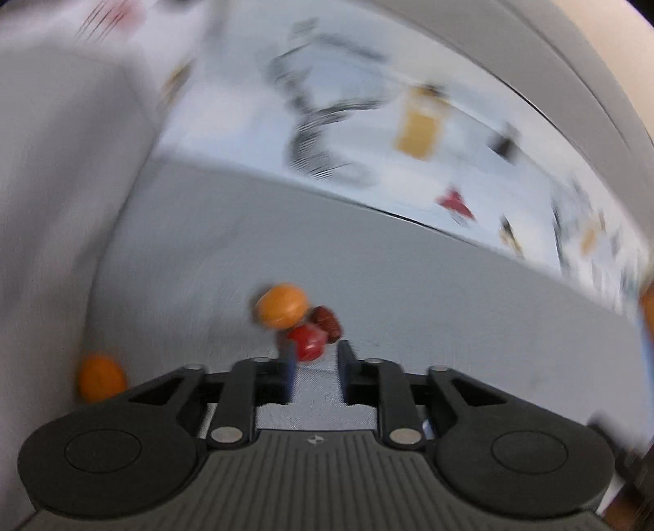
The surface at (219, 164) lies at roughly 32.5 centimetres from the camera.
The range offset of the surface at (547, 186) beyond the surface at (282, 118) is 10.6 centimetres.
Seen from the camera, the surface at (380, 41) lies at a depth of 32.9 centimetres.
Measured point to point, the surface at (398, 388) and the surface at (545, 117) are 60.0 centimetres apart.
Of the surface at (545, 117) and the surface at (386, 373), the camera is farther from the surface at (545, 117).
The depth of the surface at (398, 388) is 8.6 centimetres.
